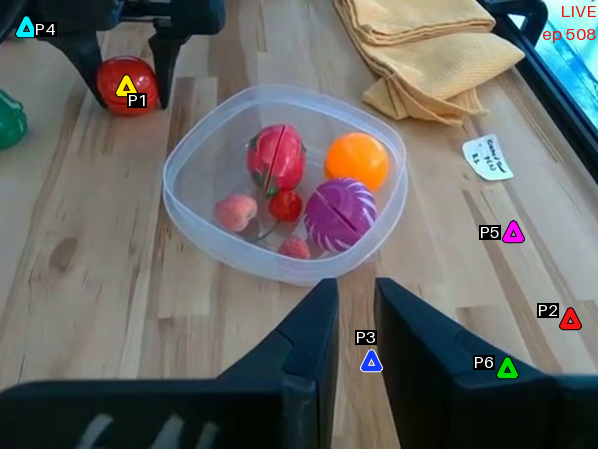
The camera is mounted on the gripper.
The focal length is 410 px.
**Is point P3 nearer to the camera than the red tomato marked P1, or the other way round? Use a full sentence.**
The nearer to the camera, of the red tomato marked P1 and point P3, is point P3.

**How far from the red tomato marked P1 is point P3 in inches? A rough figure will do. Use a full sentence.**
The actual distance between point P3 and the red tomato marked P1 is close to 13 in.

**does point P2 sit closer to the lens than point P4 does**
Yes.

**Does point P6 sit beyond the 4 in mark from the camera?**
No.

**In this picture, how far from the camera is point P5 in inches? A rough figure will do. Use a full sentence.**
Seen from the camera, point P5 lies at a depth of 13 in.

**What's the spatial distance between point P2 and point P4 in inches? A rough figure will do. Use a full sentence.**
The vector from point P2 to point P4 has a length of 20 in.

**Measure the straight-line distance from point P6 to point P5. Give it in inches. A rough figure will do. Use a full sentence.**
distance from point P6 to point P5 is roughly 13 in

